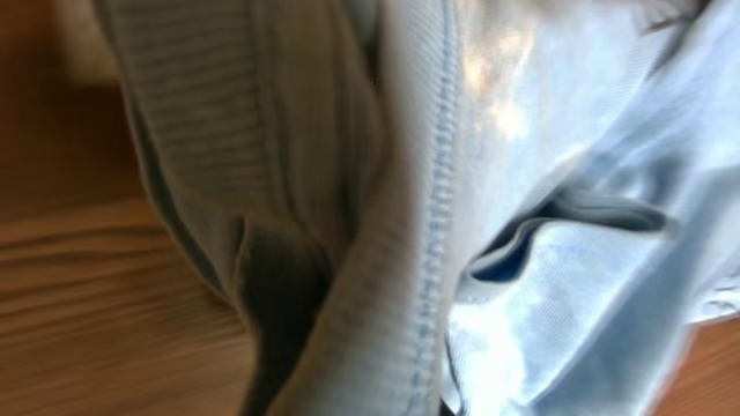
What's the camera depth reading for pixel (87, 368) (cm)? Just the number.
12.9

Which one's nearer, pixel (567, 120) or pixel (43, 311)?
pixel (43, 311)

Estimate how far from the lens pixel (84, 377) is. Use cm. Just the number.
13.0

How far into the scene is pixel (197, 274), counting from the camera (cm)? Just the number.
12.5

